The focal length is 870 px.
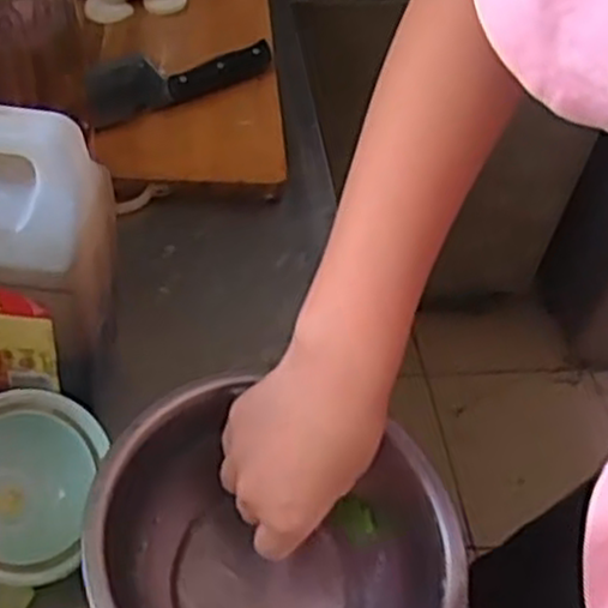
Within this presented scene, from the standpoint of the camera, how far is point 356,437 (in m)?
0.446

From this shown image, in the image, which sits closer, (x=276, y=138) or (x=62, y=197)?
(x=62, y=197)

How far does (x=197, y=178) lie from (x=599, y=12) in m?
0.397

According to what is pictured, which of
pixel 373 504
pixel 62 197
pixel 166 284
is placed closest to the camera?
pixel 62 197

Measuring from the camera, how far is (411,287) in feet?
1.447

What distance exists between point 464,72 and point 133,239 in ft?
1.021

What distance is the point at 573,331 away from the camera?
147.7 cm

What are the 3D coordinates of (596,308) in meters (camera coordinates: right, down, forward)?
(0.459, -0.001, 1.439)

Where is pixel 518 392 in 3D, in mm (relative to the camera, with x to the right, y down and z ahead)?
(356, 139, 1544)

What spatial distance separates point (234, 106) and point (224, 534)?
1.159 ft

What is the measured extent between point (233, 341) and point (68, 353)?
0.152 meters

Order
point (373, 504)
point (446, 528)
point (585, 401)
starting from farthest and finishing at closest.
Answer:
point (585, 401), point (373, 504), point (446, 528)

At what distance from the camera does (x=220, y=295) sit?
2.067ft

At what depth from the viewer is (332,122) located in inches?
39.42

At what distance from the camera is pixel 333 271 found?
43.7 centimetres

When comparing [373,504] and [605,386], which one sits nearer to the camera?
[373,504]

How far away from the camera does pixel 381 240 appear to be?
1.427 ft

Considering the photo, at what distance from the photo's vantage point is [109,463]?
46.4 cm

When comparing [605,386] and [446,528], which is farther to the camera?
[605,386]

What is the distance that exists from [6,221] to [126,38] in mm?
386

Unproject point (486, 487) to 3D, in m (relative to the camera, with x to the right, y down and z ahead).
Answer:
(0.279, 0.274, 1.458)

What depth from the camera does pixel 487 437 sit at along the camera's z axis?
58.82 inches
